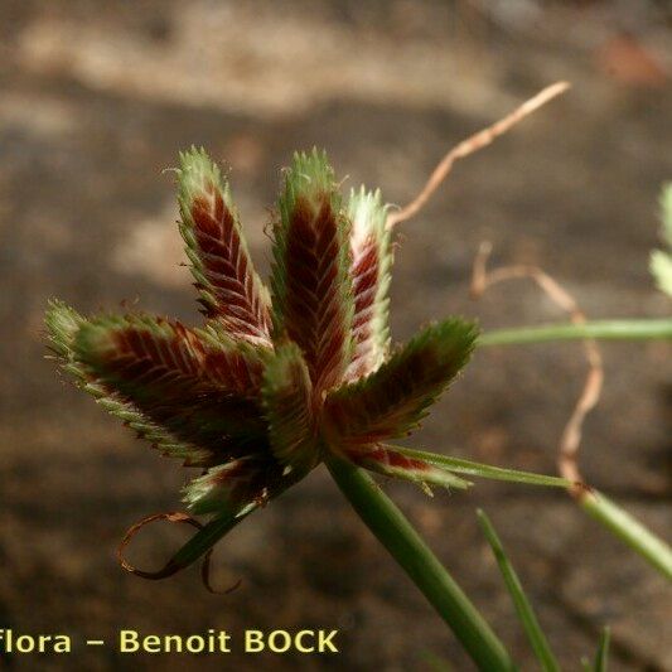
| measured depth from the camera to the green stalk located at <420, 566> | 0.058 m. |
